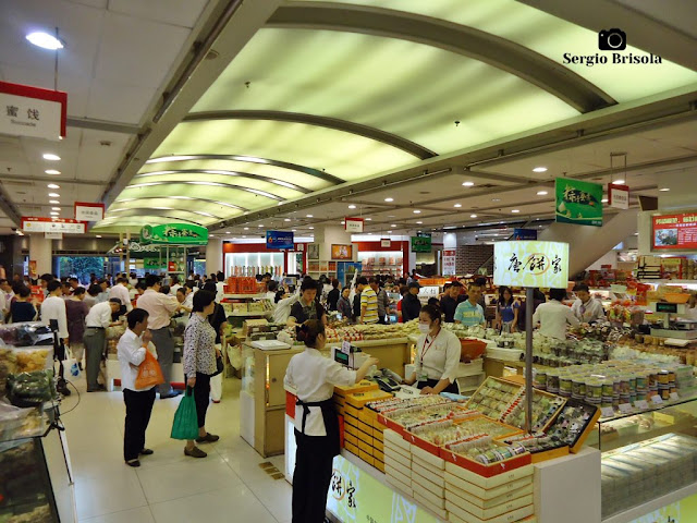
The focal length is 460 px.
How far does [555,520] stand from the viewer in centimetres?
228

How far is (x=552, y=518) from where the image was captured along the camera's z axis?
2.27 metres

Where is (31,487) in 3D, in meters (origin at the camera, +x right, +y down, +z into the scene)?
(-1.41, 1.00, 2.03)

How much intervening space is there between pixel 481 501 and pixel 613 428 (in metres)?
1.31

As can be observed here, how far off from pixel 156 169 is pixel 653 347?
418 inches

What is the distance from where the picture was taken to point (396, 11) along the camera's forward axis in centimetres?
457

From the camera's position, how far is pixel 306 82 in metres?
6.40

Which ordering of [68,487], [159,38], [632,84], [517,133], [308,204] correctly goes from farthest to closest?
[308,204] → [517,133] → [632,84] → [159,38] → [68,487]

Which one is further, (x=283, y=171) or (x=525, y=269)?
(x=283, y=171)

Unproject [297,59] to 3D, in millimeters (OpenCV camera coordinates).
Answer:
(-629, -2511, 5699)

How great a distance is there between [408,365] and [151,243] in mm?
11031

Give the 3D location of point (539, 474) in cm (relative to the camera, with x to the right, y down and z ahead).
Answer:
(92, 103, 221)

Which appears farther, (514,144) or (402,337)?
(514,144)

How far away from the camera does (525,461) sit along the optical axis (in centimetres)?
221

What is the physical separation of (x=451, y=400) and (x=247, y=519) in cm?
191

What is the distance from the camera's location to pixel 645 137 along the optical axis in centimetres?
622

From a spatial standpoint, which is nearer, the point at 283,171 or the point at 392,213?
the point at 283,171

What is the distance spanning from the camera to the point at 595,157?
7.39 metres

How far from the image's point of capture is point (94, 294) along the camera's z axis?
8.78 meters

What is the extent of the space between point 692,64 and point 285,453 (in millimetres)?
5022

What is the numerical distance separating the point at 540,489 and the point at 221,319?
567 cm

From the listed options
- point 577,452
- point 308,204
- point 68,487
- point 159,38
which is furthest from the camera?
point 308,204

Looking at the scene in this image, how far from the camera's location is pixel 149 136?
6.31 metres
